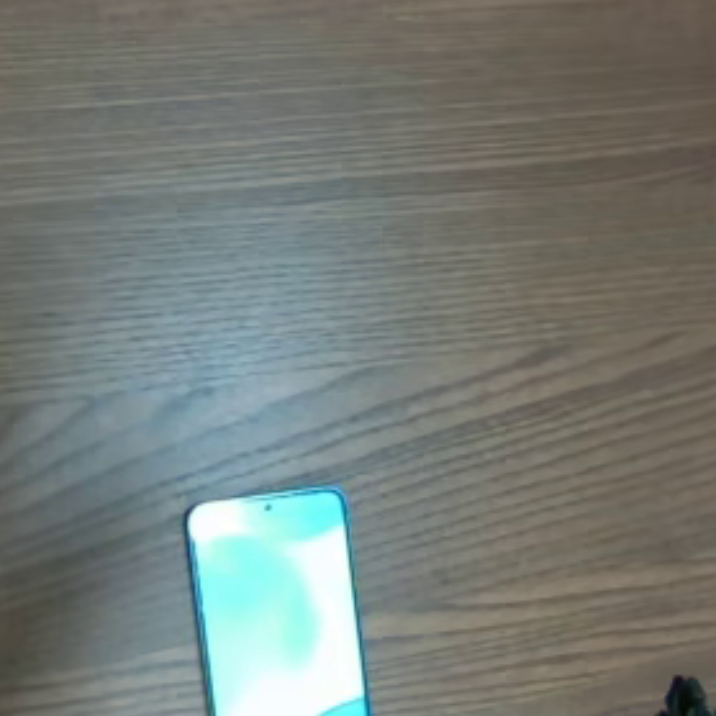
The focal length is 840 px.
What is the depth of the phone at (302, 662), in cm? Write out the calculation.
Physical span ≈ 7.4 cm
Edge pixels: (206, 674), (362, 655)
Span in pixels = √((362 - 206)² + (674 - 655)²) = 157 px
Depth = focal length · physical span / span in pixels = 840 · 7.4 / 157 = 39.6 cm
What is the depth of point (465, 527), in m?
0.419
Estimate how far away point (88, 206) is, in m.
0.384
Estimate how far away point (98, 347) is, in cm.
38.3
